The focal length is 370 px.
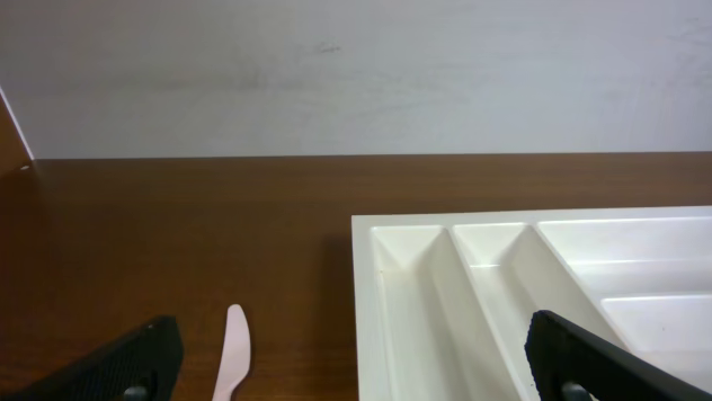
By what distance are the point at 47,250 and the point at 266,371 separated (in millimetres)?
316

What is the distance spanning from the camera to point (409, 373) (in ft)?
0.907

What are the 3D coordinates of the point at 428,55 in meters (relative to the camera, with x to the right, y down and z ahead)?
(0.108, -0.215, 0.544)

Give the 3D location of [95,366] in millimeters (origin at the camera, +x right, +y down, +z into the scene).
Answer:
(-48, 30, 66)

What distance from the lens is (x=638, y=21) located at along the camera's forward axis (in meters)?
0.524

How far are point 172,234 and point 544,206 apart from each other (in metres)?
0.463

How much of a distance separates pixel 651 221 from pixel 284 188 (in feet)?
1.416

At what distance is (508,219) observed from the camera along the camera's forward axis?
0.362m

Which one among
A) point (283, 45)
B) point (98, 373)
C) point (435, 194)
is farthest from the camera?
point (283, 45)

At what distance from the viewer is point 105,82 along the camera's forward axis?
0.565 metres

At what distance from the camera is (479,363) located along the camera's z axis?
0.257m

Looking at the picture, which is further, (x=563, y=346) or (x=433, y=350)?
(x=433, y=350)

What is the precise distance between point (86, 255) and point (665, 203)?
0.710 meters

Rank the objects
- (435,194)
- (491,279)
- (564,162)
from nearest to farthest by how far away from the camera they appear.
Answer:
(491,279), (435,194), (564,162)

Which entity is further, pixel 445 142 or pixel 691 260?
pixel 445 142

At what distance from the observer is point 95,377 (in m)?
0.065

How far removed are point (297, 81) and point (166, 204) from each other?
260 millimetres

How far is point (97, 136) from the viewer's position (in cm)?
60.8

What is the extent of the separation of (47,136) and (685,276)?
2.944 ft

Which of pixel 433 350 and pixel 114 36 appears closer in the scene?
pixel 433 350

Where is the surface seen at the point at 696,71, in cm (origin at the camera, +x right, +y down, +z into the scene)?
(52.5, -19.9, 55.7)

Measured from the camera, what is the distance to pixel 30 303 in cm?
33.8

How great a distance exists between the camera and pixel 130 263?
1.271ft
